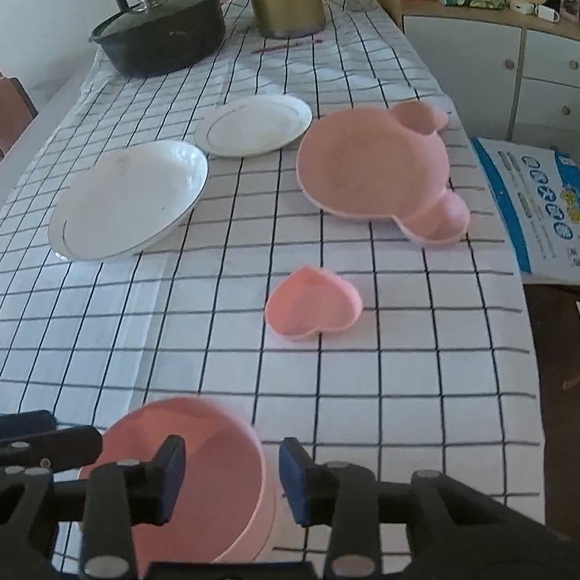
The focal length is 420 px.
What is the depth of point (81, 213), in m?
0.483
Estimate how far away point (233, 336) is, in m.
0.358
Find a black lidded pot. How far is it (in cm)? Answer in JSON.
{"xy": [160, 27], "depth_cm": 58.0}
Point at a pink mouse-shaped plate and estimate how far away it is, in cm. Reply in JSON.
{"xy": [376, 166], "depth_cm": 41.2}
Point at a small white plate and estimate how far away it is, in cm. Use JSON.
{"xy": [253, 125], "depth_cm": 50.5}
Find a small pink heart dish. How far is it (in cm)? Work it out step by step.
Position in the image: (312, 302)
Edge pixels: (264, 309), (359, 293)
Span in the image = √((359 - 264)² + (309 - 293)²) = 96 px
True span ≈ 7.8 cm
Distance from the camera = focal length × true span / span in the image = 420 × 7.8 / 96 = 34.1 cm
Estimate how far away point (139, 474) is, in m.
0.094
